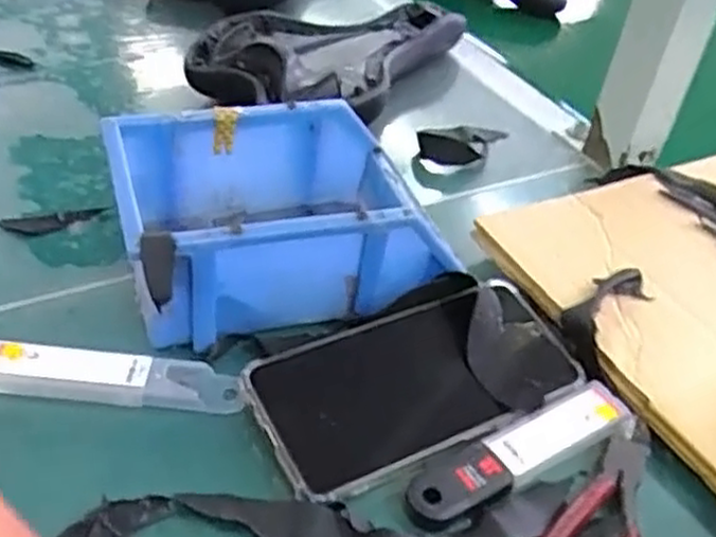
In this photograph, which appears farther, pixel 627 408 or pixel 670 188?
pixel 670 188

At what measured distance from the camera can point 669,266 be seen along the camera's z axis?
1.610 ft

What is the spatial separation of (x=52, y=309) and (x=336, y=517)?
198mm

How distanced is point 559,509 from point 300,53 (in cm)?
40.4

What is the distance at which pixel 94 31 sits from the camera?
678mm

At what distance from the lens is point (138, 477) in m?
0.38

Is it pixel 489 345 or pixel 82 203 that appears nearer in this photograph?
pixel 489 345

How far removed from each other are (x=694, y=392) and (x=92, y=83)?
48.0 centimetres

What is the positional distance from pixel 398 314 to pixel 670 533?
0.17 m

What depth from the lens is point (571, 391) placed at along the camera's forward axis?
1.347ft

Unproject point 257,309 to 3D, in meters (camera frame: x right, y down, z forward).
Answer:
(-0.053, 0.022, 0.419)

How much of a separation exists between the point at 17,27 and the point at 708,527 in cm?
64.7

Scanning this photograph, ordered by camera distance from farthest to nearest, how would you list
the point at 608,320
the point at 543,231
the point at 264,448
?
1. the point at 543,231
2. the point at 608,320
3. the point at 264,448

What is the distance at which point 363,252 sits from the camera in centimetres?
40.9

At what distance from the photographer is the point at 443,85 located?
0.71m

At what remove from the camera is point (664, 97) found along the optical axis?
0.55m

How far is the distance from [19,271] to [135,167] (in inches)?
3.43

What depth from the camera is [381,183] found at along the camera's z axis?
18.94 inches

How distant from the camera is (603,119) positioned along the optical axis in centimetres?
57.3

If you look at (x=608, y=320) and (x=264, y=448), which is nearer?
(x=264, y=448)

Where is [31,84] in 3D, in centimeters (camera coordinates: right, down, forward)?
(-25.4, -14.3, 61.8)

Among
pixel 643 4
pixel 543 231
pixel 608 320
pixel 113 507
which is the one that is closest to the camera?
pixel 113 507

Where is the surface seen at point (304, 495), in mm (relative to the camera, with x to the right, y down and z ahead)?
(-23, 99, 349)
